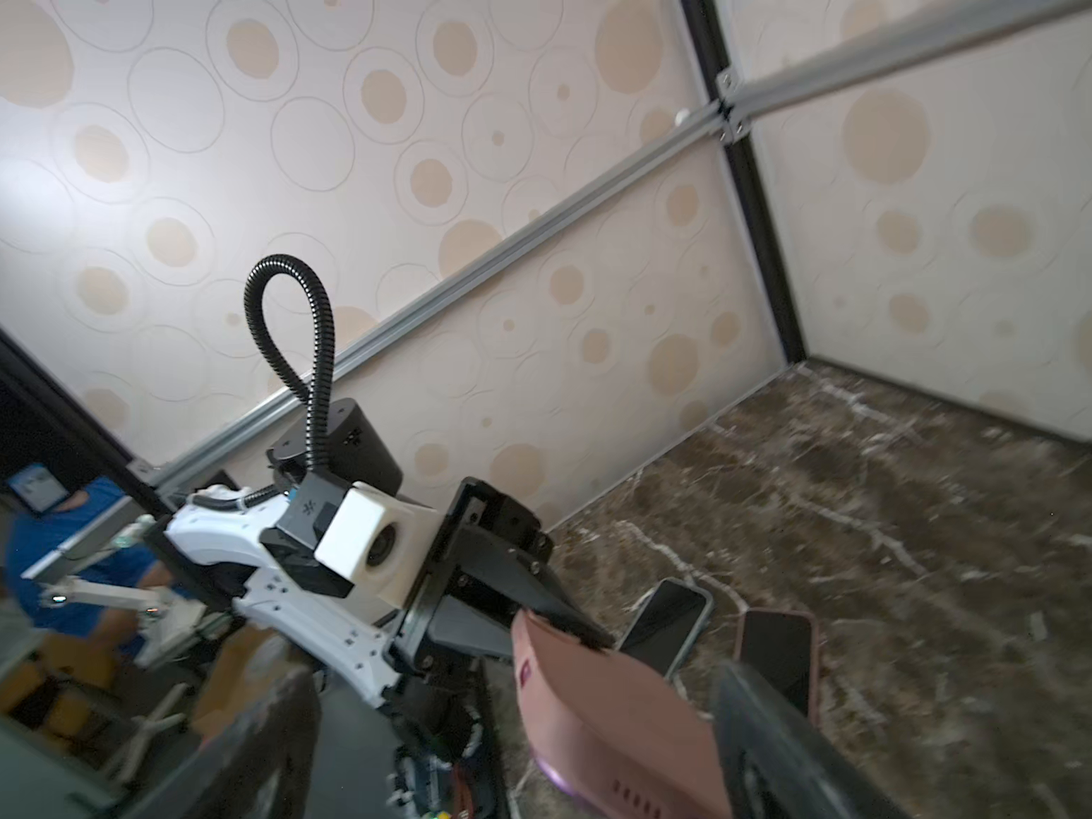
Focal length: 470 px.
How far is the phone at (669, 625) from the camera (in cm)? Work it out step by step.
Real size: about 7.4 cm
Edges: (641, 608), (694, 640)
Apparent size = sqrt((694 - 641)^2 + (640 - 608)^2) = 62 px
Distance = focal length * real size / apparent size = 470 * 7.4 / 62 = 56.1 cm
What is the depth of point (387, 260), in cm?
70.1
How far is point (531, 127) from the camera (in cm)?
69.1
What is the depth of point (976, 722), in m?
0.38
